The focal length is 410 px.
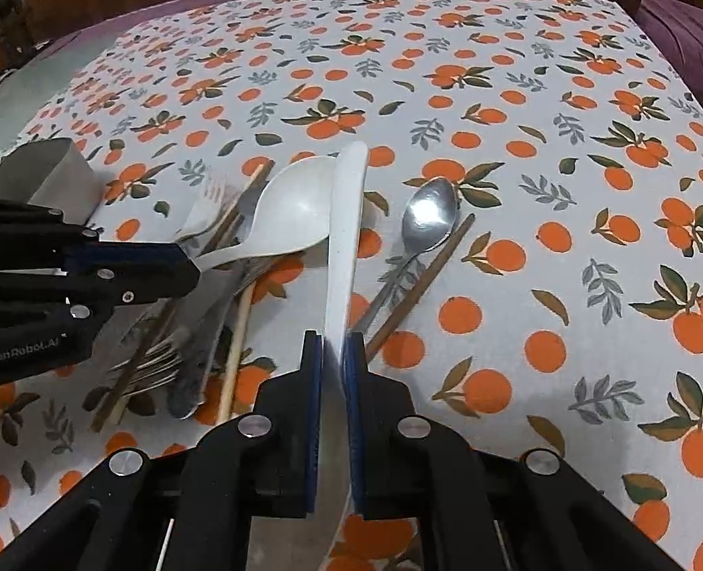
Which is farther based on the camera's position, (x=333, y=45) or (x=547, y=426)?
(x=333, y=45)

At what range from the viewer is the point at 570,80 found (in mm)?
297

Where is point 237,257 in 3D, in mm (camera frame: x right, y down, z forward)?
(-59, -14, 209)

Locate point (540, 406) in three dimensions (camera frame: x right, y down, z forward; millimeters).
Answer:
(84, 55, 165)

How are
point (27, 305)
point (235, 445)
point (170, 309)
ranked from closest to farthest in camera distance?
point (235, 445), point (27, 305), point (170, 309)

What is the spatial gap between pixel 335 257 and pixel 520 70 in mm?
294

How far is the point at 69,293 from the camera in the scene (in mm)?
120

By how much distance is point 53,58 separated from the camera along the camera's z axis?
649 mm

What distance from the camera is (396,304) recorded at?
0.671 ft

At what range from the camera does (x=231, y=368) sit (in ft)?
0.636

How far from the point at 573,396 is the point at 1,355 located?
21.6cm

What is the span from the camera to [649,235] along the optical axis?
201mm

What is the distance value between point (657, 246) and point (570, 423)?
12.4cm

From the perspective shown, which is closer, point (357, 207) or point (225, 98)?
point (357, 207)

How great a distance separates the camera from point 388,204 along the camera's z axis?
0.242 meters

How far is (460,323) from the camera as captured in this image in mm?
194

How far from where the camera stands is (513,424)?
16.3 cm

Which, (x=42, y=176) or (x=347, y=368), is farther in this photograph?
(x=42, y=176)

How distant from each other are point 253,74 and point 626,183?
34.8 centimetres

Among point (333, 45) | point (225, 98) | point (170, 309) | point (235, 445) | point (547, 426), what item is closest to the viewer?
point (235, 445)

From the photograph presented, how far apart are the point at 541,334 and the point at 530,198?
0.295 feet

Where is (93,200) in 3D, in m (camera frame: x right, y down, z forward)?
(-0.208, -0.064, 0.282)

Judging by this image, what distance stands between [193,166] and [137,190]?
0.167ft
